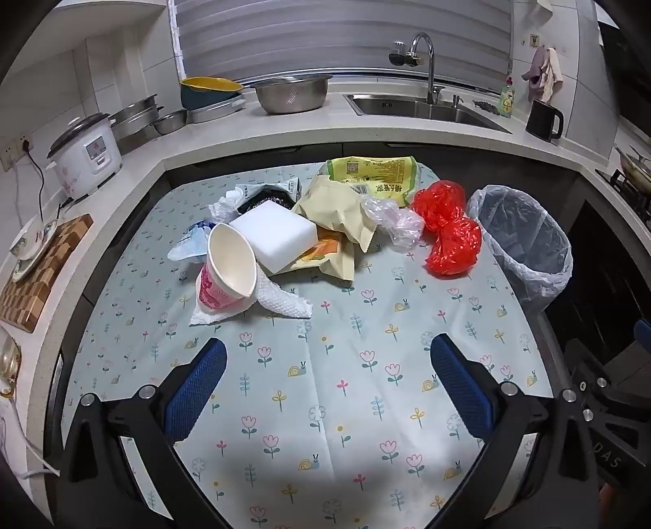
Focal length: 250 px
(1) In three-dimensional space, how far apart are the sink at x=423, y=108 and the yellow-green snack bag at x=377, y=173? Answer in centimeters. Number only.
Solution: 80.2
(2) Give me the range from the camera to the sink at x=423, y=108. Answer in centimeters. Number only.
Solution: 88.5
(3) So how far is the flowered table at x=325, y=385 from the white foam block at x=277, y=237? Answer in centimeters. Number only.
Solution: 16.5
